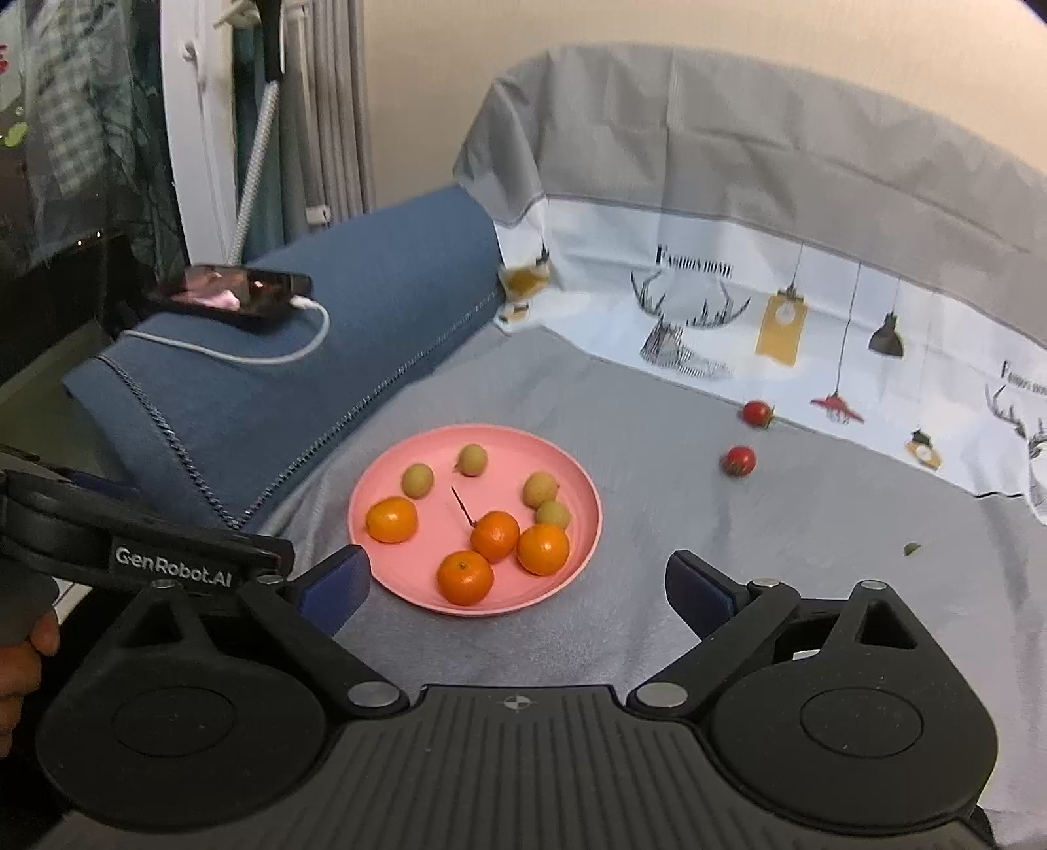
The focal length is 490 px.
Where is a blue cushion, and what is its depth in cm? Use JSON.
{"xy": [212, 441], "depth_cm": 30.2}
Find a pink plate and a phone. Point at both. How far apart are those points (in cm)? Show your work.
Pink plate: at (405, 567), depth ≈ 35.4 cm
Phone: at (241, 296), depth ≈ 35.2 cm
Gap across the image ≈ 26.1 cm
Depth gap = 35.4 - 35.2 = 0.2 cm
Straight-line distance = √(gap across the image² + depth gap²) = √(26.1² + 0.2²) = 26.1 cm
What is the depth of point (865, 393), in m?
0.553
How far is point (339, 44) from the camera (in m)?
0.734
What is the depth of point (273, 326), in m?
0.355
